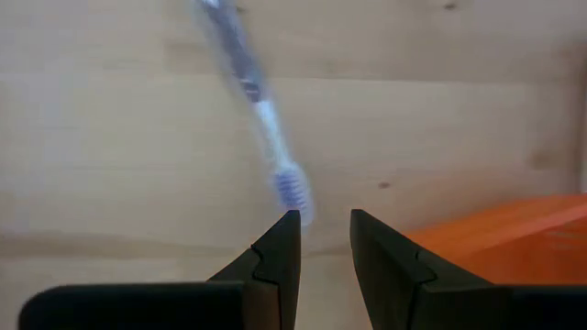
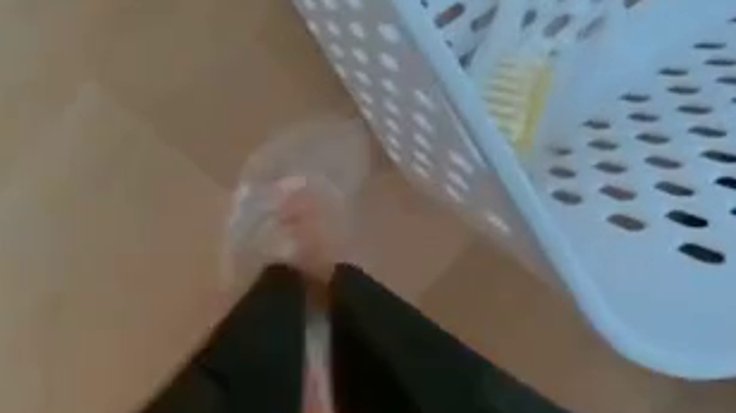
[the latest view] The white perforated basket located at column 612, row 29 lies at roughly 191 millimetres from the camera.
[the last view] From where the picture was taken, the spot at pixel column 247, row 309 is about 89 millimetres away.
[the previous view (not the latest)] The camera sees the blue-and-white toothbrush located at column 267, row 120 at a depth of 154 millimetres.
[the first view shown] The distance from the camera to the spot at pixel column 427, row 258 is 69 millimetres.
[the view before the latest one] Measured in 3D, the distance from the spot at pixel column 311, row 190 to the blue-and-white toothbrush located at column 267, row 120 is 43 millimetres.
